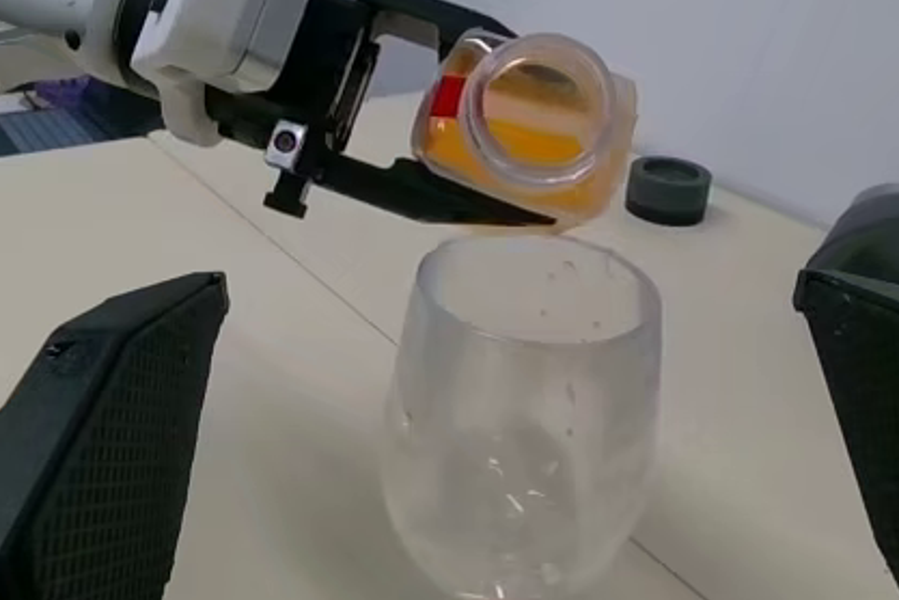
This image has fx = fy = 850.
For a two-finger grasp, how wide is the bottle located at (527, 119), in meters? 0.052 meters
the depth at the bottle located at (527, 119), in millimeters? 210 millimeters
